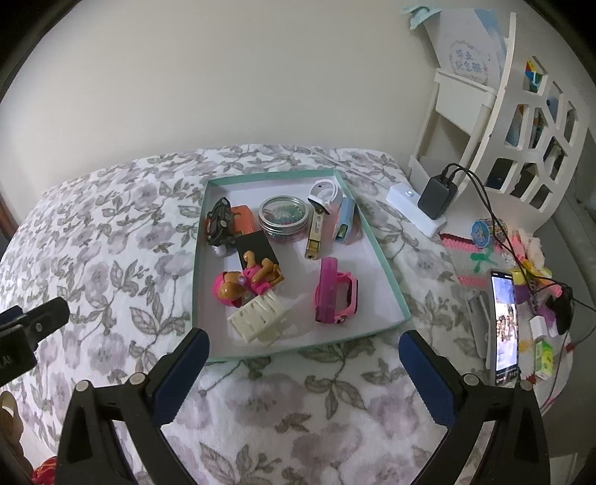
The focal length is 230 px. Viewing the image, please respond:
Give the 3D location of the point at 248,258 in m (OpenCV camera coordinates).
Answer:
(-0.057, -0.004, 0.240)

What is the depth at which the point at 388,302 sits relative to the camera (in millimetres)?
269

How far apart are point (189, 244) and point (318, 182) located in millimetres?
220

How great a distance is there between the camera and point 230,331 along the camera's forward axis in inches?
9.29

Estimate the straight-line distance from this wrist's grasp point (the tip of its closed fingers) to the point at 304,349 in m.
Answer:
0.10

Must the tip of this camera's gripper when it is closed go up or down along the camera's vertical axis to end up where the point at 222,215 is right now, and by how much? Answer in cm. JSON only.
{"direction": "up", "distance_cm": 9.6}

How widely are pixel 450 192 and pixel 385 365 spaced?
0.27 metres

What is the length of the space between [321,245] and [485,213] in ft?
1.19

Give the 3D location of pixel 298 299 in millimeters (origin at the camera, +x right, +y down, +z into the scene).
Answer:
(-4, 42, 266)

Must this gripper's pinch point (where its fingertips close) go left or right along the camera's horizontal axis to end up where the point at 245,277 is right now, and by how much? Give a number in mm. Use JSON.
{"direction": "left", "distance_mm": 58}

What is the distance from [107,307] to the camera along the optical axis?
0.758 ft

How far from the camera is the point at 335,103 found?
0.44 metres

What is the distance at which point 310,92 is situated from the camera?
16.58 inches

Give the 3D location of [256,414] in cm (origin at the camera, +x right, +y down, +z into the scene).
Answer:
(-4.5, 14.8, 18.7)

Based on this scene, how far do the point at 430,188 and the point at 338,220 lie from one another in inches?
6.60

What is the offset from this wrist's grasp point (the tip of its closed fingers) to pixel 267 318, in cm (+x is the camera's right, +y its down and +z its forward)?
(-3.2, 1.4, 7.1)

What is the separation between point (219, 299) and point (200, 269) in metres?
0.06

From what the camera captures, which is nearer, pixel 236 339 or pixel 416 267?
pixel 236 339

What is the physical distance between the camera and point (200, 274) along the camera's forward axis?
269mm

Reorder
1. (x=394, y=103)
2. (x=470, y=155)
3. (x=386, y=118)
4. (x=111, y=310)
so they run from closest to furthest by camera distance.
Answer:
(x=111, y=310) < (x=470, y=155) < (x=394, y=103) < (x=386, y=118)

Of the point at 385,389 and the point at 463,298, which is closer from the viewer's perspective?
the point at 385,389

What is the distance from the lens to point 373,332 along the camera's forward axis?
23.1 cm

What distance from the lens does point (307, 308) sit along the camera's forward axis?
10.24 inches

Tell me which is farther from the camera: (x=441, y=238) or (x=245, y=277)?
(x=441, y=238)

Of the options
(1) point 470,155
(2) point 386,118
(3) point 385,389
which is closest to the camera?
(3) point 385,389

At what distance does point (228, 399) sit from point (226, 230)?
190 mm

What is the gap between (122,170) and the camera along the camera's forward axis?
17.25 inches
